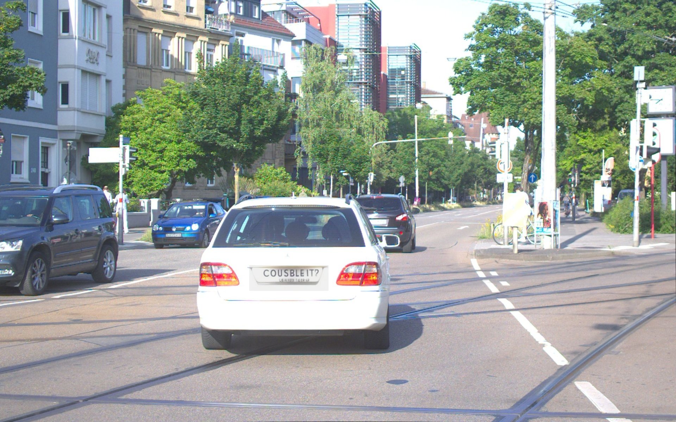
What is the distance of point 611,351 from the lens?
483 inches

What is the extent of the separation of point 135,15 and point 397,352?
55.2 m

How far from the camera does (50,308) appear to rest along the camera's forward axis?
1619cm

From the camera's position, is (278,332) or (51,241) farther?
(51,241)

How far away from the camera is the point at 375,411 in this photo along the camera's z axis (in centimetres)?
922

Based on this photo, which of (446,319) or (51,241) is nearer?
(446,319)

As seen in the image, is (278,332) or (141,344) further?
(141,344)

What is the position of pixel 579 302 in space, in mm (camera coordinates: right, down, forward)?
(3603, 1415, 17843)

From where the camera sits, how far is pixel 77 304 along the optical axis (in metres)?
17.0

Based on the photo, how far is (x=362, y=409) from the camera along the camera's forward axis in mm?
8728

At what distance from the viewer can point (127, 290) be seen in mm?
19671

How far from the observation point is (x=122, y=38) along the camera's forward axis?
6244cm

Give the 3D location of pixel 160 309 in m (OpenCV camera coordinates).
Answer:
(-2.36, 1.37, 16.22)

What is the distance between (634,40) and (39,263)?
51943 millimetres

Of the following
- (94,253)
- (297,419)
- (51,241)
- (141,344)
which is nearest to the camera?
(297,419)

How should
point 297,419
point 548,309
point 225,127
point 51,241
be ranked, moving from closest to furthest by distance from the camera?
point 297,419 → point 548,309 → point 51,241 → point 225,127

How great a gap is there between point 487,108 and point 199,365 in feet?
152

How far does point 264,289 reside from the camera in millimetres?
10256

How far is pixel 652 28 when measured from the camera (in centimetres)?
5958

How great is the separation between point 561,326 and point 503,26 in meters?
41.8

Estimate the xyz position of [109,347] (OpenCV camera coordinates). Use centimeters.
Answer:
(-229, 141, 1218)

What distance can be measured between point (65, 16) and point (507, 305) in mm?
42096

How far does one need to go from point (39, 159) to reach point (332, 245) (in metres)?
44.6
